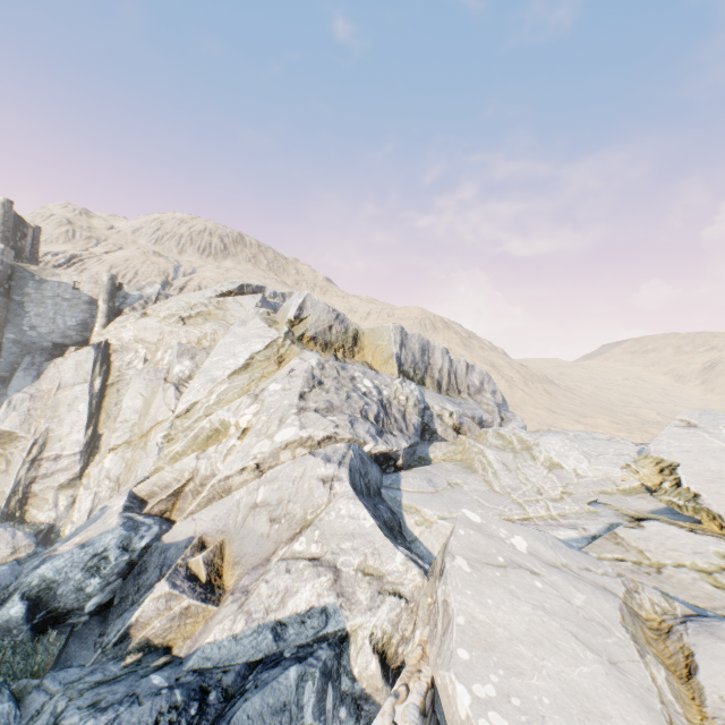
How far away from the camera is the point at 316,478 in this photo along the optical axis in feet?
29.6

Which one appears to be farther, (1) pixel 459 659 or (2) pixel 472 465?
(2) pixel 472 465

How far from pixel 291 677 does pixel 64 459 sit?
88.9ft

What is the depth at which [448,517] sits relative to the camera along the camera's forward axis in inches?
366

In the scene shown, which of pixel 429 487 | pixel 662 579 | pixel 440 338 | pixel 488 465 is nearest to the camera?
pixel 662 579

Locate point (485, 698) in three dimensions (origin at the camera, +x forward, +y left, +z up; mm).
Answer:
(3969, -1346, -3677)

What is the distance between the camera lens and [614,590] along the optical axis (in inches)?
217

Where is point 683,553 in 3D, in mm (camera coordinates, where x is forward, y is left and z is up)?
(7133, -6319, -3756)

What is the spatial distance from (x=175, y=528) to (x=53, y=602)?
2.95 meters

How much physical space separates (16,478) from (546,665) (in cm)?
3185

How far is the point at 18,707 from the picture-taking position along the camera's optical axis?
6.64 metres

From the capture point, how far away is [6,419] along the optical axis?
25.4 meters

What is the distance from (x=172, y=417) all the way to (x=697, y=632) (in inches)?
841

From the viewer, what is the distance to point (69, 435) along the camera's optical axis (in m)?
25.1

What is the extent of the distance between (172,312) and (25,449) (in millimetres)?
13391

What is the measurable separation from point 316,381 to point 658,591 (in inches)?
440

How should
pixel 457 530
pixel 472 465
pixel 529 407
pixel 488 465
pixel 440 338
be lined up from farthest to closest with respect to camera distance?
pixel 440 338 > pixel 529 407 > pixel 472 465 > pixel 488 465 > pixel 457 530

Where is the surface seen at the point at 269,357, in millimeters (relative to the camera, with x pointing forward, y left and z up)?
(21734, 5603, 306)

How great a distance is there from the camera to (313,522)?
7863mm

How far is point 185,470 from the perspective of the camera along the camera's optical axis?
12.3 metres

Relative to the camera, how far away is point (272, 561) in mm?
7719

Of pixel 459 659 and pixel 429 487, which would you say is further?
pixel 429 487

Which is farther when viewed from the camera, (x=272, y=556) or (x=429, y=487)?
(x=429, y=487)
